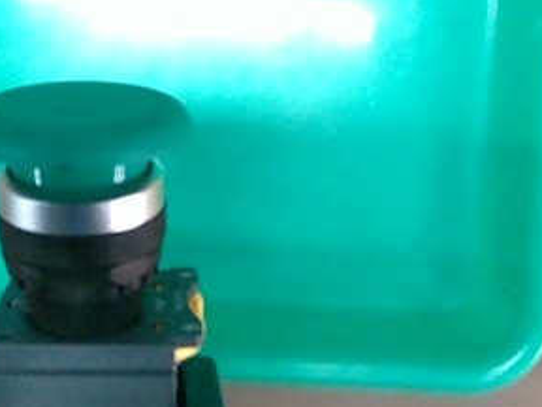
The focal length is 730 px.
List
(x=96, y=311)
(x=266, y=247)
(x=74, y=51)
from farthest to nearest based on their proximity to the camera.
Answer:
(x=266, y=247) → (x=74, y=51) → (x=96, y=311)

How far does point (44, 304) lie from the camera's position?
12.4cm

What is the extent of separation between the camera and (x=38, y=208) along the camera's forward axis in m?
0.115

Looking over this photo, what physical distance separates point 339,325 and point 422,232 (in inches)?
1.75

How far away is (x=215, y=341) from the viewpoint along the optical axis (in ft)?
0.840

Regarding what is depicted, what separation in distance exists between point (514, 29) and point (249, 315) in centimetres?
13.4

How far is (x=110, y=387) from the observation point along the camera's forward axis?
0.126m

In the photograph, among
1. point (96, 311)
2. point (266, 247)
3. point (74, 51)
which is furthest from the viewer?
point (266, 247)

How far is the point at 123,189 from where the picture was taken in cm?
12.0

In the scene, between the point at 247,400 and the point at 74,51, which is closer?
the point at 74,51

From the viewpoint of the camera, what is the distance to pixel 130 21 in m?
0.248

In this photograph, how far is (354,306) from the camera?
0.908 feet

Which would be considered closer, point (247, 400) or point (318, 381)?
point (318, 381)

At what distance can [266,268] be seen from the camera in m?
0.270

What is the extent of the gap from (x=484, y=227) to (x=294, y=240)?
6.7 cm

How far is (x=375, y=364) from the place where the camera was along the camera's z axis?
25.9 cm

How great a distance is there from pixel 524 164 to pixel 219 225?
105 mm

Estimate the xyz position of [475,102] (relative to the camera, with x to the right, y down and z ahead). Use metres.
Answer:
(0.070, -0.036, 0.268)

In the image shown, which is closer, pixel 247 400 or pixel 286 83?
pixel 286 83

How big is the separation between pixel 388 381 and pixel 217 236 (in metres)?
0.075

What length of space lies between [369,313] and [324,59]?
0.093 metres

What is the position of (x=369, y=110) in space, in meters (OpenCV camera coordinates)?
(0.034, -0.033, 0.264)

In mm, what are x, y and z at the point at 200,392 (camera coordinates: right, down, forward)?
(-14, 36, 142)
